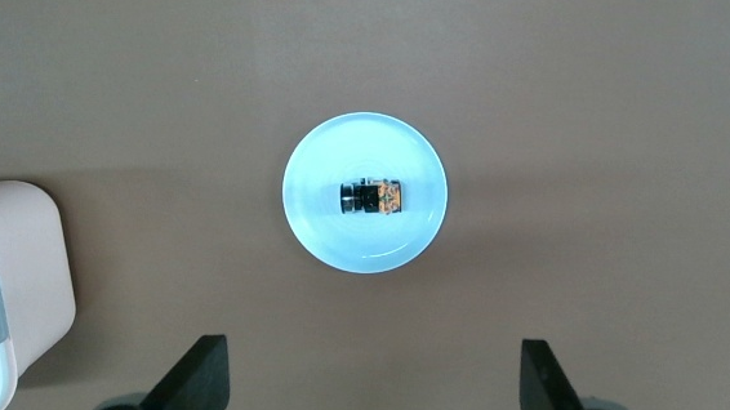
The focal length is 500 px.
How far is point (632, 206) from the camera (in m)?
0.59
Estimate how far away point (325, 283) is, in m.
0.59
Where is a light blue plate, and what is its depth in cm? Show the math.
Pixel: (364, 145)
Endpoints: (283, 192), (446, 192)
Size in pixels = 446 − 283 = 163 px
Physical size ≈ 18.5 cm
Distance = focal length × physical size / size in pixels = 500 × 18.5 / 163 = 56.7 cm
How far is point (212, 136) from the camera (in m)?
0.56
